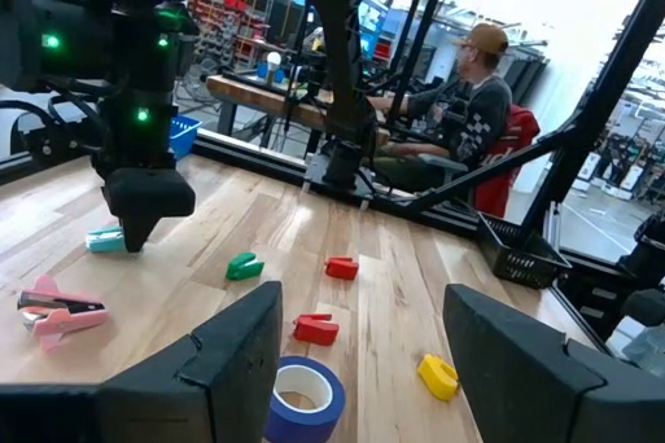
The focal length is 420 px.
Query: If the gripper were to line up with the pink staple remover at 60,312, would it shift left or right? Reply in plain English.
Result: Relative to my fingers, the pink staple remover at 60,312 is on my left.
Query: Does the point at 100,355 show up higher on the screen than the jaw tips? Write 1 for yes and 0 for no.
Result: 0.
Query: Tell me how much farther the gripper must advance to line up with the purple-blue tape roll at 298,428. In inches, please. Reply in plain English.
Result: In the pointing direction, the distance still to close between the jaws and the purple-blue tape roll at 298,428 is 4.6 in.
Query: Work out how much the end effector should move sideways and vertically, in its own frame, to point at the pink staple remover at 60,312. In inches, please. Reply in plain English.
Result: Aligning the claw with the pink staple remover at 60,312 in the tool frame takes 8.2 in left and 3.9 in down.
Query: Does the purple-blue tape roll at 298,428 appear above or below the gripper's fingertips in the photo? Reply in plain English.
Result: In the photo, the purple-blue tape roll at 298,428 is below the gripper's fingertips.
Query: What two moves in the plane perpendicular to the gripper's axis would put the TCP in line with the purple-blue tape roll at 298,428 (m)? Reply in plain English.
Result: Aligning the claw with the purple-blue tape roll at 298,428 in the gripper's frame takes 0.031 m left and 0.155 m down.
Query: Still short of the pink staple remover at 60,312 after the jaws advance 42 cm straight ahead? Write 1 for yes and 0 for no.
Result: 0
